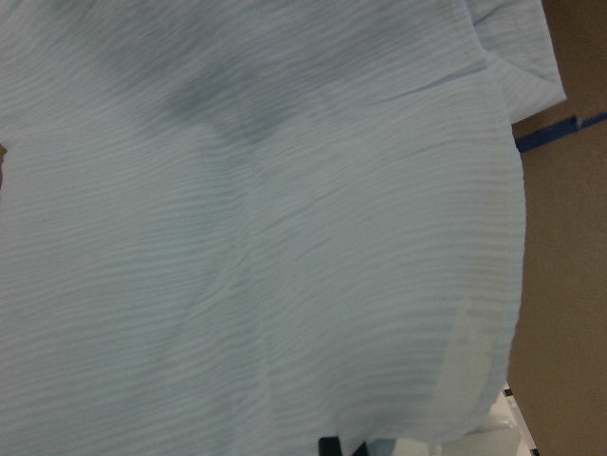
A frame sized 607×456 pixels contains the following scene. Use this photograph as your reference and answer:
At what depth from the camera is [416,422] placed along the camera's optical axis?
0.175 meters

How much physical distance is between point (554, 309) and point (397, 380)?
0.593ft

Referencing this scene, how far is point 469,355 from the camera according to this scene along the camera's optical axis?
19.2cm

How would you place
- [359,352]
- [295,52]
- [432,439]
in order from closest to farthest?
[432,439] < [359,352] < [295,52]

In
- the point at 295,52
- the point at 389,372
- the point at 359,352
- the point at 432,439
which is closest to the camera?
the point at 432,439

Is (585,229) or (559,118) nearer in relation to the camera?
(559,118)

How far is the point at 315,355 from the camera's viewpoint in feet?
0.750

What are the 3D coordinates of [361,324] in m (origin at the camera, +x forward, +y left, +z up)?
(0.229, -0.030, -0.051)

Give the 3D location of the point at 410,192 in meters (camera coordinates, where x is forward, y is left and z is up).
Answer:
(0.232, -0.056, 0.018)

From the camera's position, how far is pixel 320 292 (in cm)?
23.8

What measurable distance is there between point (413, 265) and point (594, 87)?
0.156 meters

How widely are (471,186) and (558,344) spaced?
175 millimetres

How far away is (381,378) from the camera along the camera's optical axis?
19.6 cm

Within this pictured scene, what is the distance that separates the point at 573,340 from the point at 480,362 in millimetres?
172

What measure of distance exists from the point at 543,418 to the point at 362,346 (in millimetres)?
218

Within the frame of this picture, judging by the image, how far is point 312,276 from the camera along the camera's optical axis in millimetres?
242

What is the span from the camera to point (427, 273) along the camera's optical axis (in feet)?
0.696

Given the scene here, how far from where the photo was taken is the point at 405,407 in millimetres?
180

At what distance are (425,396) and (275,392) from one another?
8.8cm

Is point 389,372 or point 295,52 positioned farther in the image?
point 295,52

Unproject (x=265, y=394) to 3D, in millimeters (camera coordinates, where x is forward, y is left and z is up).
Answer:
(244, 22, -94)

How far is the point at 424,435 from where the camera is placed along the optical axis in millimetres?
175

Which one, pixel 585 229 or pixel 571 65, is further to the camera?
pixel 585 229
